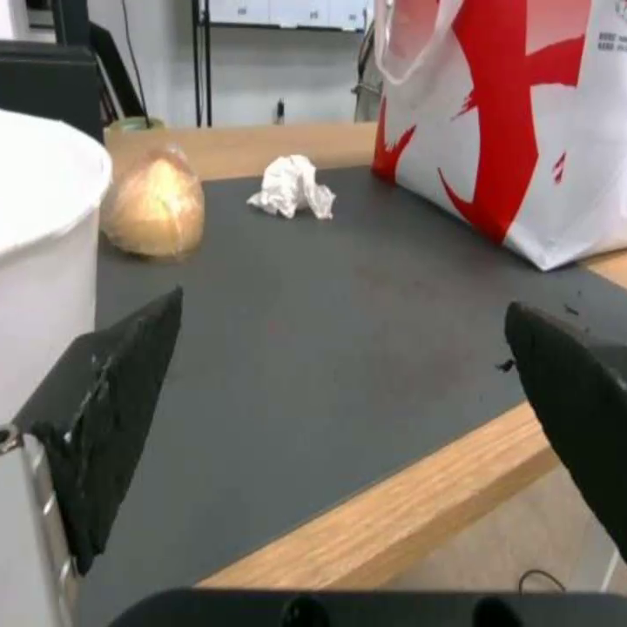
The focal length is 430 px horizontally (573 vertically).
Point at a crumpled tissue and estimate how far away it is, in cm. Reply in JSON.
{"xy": [290, 186], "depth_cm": 45.5}
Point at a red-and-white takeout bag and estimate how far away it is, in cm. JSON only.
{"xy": [555, 113], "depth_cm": 37.3}
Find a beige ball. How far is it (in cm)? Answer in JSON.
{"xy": [153, 205], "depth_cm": 35.0}
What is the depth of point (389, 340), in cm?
31.1
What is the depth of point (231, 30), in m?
2.77
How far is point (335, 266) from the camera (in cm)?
39.0
